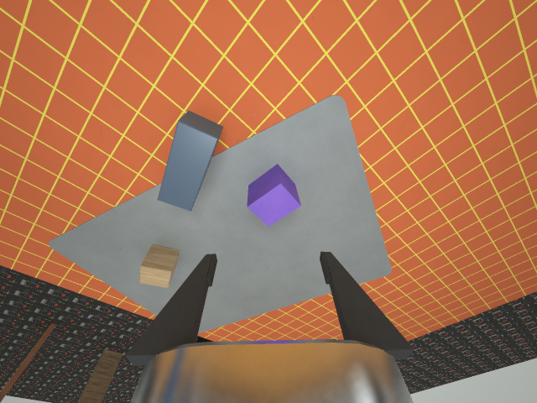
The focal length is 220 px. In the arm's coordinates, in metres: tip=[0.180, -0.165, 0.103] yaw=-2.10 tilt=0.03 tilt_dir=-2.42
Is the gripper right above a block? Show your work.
Block: at (273, 196)
Going straight down, the gripper lands at: (263, 153)
Offset right in the image ≈ 0.008 m
Offset up in the image ≈ -0.028 m
Image right, in the arm's axes = (cos(yaw), sin(yaw)) = (cos(-2.10), sin(-2.10)) = (-0.505, -0.863)
Image up, in the arm's axes = (-sin(yaw), cos(yaw)) = (0.863, -0.505)
Move = offset right × image right + offset up × image up = 0.008 × (-0.505, -0.863) + (-0.028) × (0.863, -0.505) = (-0.028, 0.007) m
Target = tip + move = (0.180, -0.165) + (-0.028, 0.007) = (0.152, -0.158) m
Length of the move = √((-0.028)² + 0.007²) = 0.029 m
Lined up (within 0.02 m)? 0.029 ≥ 0.02, so no
